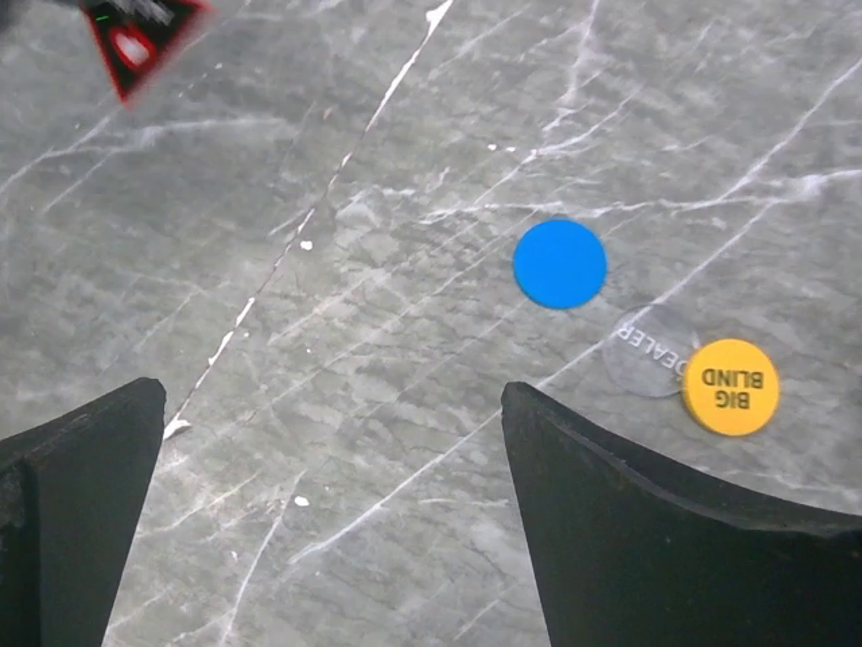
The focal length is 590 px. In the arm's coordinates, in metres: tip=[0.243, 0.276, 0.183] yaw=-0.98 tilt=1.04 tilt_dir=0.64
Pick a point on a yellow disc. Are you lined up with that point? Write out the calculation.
Yellow disc: pixel (732, 384)
Where the gripper would land if it went straight down: (372, 409)
Error right in the picture ≈ 0.188 m
Error up in the picture ≈ 0.011 m
Picture right, in the arm's axes = (cos(yaw), sin(yaw)) = (cos(-0.98), sin(-0.98)) = (0.557, -0.830)
Picture up, in the arm's axes = (-sin(yaw), cos(yaw)) = (0.830, 0.557)
Move = error right * picture right + error up * picture up = 0.188 * (0.557, -0.830) + 0.011 * (0.830, 0.557) = (0.114, -0.150) m
Target = tip + move = (0.243, 0.276) + (0.114, -0.150) = (0.357, 0.126) m
Distance to move = sqrt(0.114^2 + (-0.150)^2) = 0.188 m
Lined up (within 0.02 m)? 0.188 >= 0.02, so no
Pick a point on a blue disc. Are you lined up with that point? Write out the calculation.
Blue disc: pixel (560, 255)
Where the gripper would land if it went straight down: (372, 409)
Error right in the picture ≈ 0.105 m
Error up in the picture ≈ 0.083 m
Picture right, in the arm's axes = (cos(yaw), sin(yaw)) = (cos(-0.98), sin(-0.98)) = (0.557, -0.830)
Picture up, in the arm's axes = (-sin(yaw), cos(yaw)) = (0.830, 0.557)
Move = error right * picture right + error up * picture up = 0.105 * (0.557, -0.830) + 0.083 * (0.830, 0.557) = (0.127, -0.041) m
Target = tip + move = (0.243, 0.276) + (0.127, -0.041) = (0.370, 0.235) m
Distance to move = sqrt(0.127^2 + (-0.041)^2) = 0.133 m
Lined up (within 0.02 m)? 0.133 >= 0.02, so no
